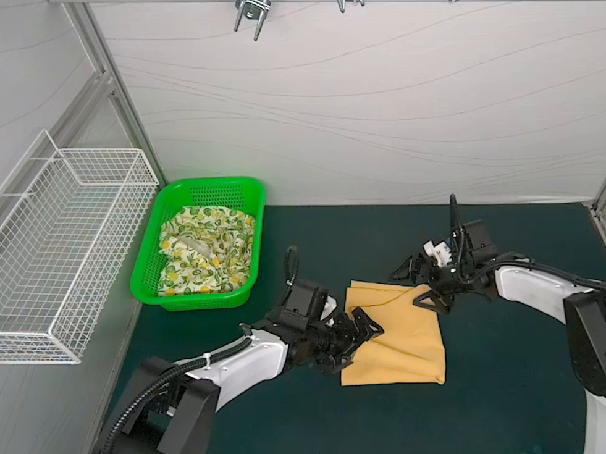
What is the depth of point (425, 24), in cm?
89.9
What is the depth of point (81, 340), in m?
0.609
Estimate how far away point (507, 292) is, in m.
0.723
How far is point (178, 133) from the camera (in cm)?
108.3
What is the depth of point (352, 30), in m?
0.909
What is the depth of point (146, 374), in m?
0.473
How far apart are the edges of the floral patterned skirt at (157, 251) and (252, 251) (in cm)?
22.4
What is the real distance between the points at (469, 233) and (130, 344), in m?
0.755
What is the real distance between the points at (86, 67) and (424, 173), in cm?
79.0
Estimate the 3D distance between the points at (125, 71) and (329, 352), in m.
0.738
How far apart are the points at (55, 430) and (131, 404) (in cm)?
50.7
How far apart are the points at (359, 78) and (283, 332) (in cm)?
57.6
